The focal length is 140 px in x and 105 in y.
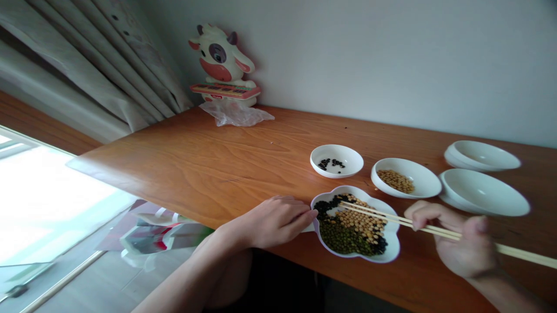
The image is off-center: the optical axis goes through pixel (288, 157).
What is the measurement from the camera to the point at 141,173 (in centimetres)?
34.1

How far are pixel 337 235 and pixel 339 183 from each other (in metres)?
0.14

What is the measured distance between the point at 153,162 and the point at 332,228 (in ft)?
1.59

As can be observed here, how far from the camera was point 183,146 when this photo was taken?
0.41 m

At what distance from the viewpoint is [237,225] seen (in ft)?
0.63

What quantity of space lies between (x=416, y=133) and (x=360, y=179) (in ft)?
1.13

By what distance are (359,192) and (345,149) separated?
0.13 meters

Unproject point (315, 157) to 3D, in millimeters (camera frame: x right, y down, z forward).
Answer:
(65, 0, 331)

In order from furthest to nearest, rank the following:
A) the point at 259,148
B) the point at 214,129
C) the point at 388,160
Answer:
the point at 214,129 → the point at 259,148 → the point at 388,160

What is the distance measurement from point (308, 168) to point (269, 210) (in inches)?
7.13

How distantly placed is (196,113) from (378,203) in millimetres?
744

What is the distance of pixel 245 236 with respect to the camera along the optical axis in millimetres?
178

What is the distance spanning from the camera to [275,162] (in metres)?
0.37

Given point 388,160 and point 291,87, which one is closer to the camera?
point 388,160

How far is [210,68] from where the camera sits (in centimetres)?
49.4

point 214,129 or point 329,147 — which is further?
point 214,129

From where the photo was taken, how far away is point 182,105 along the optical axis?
565mm

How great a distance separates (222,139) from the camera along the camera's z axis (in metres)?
0.44

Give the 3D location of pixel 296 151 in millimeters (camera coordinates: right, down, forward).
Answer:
(23, -22, 401)

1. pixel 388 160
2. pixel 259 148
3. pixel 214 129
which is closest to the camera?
pixel 388 160

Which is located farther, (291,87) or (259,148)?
(291,87)

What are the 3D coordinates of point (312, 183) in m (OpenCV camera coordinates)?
(0.056, 0.083, 0.319)

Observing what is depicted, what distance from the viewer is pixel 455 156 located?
33.3 cm
